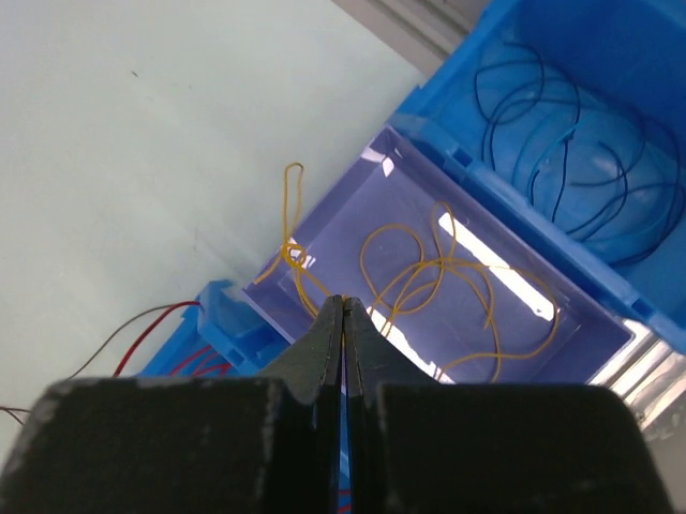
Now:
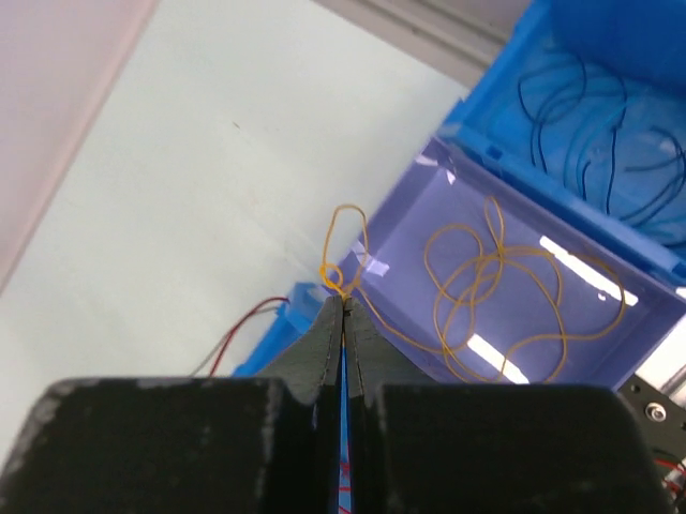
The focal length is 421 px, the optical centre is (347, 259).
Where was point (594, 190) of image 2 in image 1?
[540, 200]
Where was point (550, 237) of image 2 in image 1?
[491, 246]
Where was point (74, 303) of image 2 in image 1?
out of view
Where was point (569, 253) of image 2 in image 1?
[510, 266]
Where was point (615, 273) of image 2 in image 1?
[554, 289]
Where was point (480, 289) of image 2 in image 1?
[418, 297]
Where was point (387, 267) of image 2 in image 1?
[317, 266]
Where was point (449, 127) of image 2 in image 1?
[406, 118]
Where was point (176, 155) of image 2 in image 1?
[50, 103]
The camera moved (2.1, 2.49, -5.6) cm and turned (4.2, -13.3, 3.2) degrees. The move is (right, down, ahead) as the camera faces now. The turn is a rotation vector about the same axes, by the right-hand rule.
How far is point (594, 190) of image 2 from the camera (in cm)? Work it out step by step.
In image 1: (540, 200)
Lens distortion: small
With the camera's turn undone = (540, 200) rotated by (-4.2, 13.3, -3.2) degrees = (669, 210)
Disparity in x = 669 - 594 = 75 px
Pixels from centre = 669 - 347 = 322 px
Depth = (focal length × move right - pixels from centre × move ahead) / disparity = (421 × 2.1 - 322 × (-5.6)) / 75 = (884.1 - (-1803.2)) / 75 = 2687.3 / 75 = 35.8 cm
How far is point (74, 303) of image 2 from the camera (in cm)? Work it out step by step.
In image 1: out of view, so can't triangulate
Depth by eye ≈ 61.5 cm
